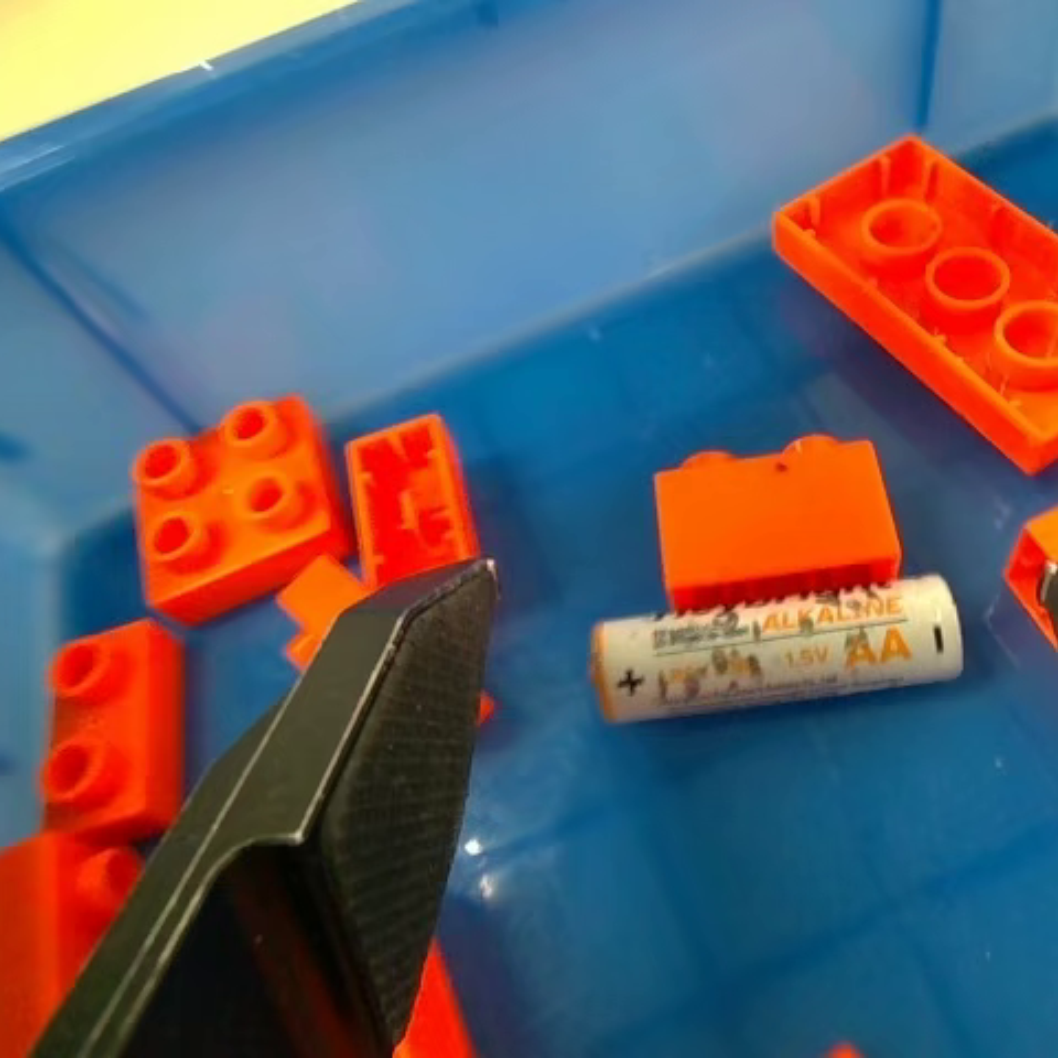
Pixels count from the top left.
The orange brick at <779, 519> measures 0.9 inches across.
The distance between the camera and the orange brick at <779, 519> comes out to 5.3 inches.
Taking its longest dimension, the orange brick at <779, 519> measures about 1.4 inches.
